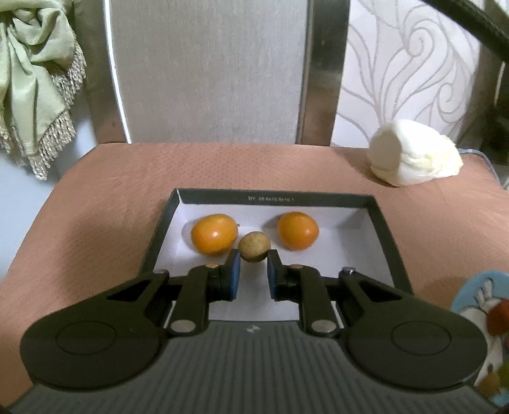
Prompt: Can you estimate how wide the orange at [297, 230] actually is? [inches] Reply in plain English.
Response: roughly 1 inch

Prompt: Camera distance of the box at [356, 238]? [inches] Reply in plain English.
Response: 8 inches or so.

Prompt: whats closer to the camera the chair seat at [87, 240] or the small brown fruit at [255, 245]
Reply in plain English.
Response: It looks like the small brown fruit is nearer.

